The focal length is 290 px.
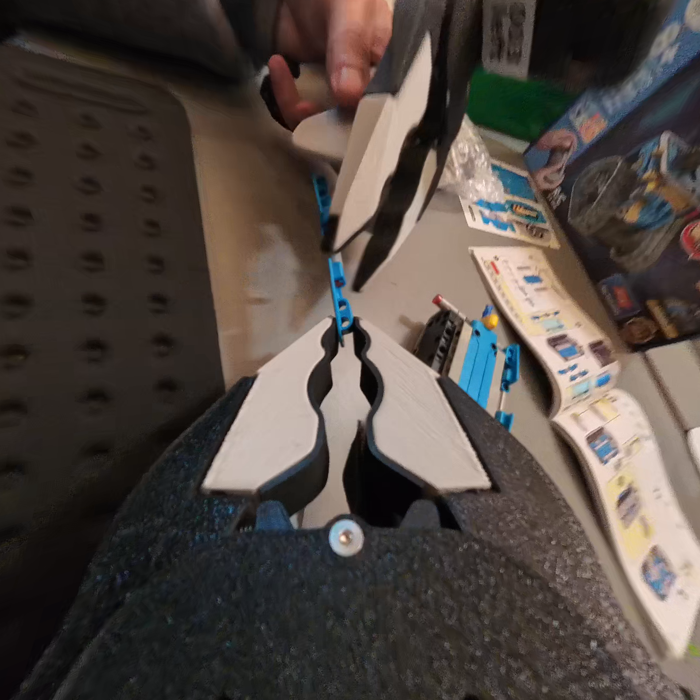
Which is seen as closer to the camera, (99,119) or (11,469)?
(11,469)

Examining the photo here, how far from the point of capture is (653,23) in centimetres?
12.0

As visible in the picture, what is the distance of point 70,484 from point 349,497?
12.2 cm

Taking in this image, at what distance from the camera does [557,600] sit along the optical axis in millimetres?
44

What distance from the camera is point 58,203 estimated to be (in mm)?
135

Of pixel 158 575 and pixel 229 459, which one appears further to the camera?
pixel 229 459

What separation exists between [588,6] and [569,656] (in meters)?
0.223

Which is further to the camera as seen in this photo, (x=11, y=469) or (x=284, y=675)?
(x=11, y=469)

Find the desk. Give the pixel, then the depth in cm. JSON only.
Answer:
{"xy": [409, 303], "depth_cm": 23.8}

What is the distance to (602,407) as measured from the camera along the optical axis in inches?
11.25

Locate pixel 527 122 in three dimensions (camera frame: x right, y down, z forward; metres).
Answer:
(0.259, -0.333, 0.430)

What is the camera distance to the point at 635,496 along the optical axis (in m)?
0.260

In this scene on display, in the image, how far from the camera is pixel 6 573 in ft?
0.306

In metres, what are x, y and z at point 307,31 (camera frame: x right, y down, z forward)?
(-0.024, -0.183, 0.169)

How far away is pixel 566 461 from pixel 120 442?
312 mm

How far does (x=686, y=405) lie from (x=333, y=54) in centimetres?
55.3

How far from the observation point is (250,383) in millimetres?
93

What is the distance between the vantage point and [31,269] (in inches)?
4.81
